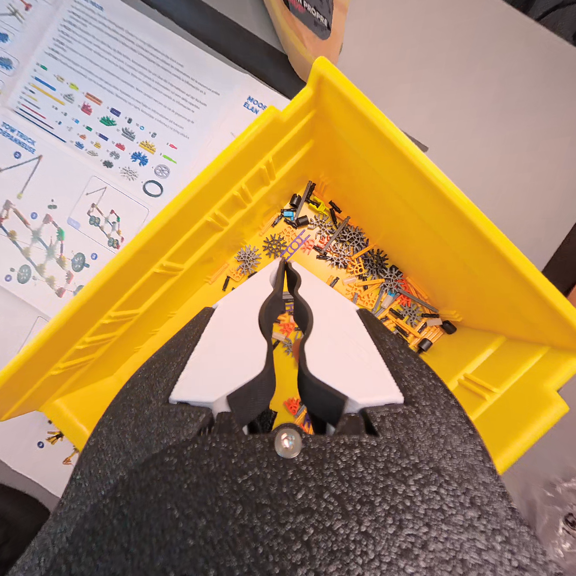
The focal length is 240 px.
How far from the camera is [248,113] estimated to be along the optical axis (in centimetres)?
22.4

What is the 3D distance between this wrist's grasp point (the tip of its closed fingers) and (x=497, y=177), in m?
0.220

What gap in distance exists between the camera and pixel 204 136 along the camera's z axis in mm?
225

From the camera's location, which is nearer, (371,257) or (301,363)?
(301,363)

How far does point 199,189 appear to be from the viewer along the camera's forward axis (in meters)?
0.126

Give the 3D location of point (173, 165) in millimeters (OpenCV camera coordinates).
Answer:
(-107, -115, 226)

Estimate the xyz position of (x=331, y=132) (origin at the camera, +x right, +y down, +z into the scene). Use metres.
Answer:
(0.027, -0.098, 0.153)

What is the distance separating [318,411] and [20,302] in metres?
0.310

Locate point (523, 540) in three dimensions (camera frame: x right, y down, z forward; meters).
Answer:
(0.041, 0.044, 0.042)

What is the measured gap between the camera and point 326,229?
219 millimetres

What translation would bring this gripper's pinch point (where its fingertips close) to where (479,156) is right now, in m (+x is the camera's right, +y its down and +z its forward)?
(0.174, -0.105, 0.067)

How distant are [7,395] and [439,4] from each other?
446 mm

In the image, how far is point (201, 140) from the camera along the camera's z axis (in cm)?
22.6

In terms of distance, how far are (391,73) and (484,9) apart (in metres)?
0.100

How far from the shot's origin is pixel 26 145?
9.02 inches

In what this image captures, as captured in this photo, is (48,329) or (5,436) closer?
(48,329)

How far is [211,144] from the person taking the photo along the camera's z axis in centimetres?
22.5

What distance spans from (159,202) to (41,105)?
0.486 ft

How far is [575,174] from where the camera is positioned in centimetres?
21.8

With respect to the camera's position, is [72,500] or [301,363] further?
[301,363]

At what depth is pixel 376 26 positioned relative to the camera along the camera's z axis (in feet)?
0.727

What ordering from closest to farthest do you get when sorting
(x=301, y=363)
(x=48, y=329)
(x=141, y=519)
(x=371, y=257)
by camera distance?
(x=141, y=519), (x=301, y=363), (x=48, y=329), (x=371, y=257)

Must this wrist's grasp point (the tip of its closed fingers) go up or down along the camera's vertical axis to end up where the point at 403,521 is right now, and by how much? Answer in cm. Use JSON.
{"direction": "down", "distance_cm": 5.4}

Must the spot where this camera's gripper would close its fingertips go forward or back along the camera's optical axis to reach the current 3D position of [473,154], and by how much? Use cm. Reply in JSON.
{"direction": "forward", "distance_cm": 6.7}

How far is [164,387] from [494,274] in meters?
0.170

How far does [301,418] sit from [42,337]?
195 mm

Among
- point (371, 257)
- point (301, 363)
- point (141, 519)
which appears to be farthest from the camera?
point (371, 257)
